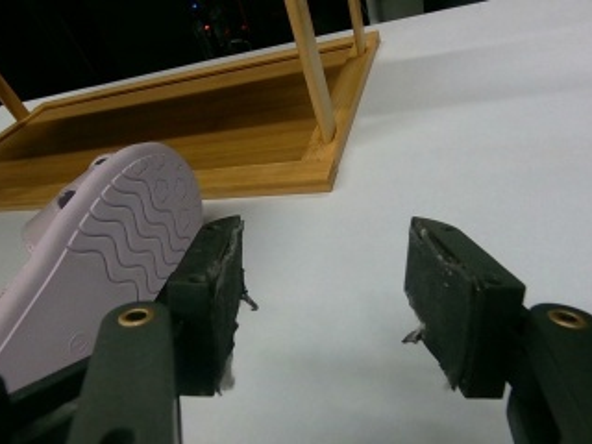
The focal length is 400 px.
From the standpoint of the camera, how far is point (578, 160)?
0.618ft

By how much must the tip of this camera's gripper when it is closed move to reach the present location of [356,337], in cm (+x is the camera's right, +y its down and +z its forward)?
(1.6, 3.7, 4.0)

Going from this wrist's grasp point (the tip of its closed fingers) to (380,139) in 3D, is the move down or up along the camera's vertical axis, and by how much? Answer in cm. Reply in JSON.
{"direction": "up", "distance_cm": 5.7}

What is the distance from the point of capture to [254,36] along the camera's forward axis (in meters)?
1.93

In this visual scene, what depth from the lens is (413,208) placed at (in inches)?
7.71

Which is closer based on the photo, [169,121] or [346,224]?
[346,224]

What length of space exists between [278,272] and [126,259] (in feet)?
0.22

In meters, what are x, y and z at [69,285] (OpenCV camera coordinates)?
(-0.080, 0.023, 0.140)

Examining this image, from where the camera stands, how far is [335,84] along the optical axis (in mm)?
315

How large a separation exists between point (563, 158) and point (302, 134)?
0.15 meters

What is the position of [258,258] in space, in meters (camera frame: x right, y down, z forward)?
(-0.019, 0.018, 0.201)

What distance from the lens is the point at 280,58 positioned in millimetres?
393

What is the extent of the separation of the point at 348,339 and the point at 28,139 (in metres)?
0.46

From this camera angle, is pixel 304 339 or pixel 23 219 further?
pixel 23 219

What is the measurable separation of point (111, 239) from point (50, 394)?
0.10 metres

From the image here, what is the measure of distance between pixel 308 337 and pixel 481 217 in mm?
94

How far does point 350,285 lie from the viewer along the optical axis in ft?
0.56

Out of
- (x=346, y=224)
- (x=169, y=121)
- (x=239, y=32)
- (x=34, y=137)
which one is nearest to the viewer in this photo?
(x=346, y=224)

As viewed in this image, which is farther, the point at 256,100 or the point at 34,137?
the point at 34,137

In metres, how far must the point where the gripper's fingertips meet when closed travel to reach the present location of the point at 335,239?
0.08

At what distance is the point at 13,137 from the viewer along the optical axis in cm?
47.6

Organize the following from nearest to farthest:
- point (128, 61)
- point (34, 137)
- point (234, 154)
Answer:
point (234, 154) → point (34, 137) → point (128, 61)

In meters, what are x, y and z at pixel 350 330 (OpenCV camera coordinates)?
(0.021, 0.042, 0.155)

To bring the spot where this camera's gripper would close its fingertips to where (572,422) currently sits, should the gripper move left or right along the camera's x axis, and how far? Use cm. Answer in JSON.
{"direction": "right", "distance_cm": 2.7}

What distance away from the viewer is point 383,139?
248 millimetres

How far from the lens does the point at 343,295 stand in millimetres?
169

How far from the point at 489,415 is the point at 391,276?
6.2cm
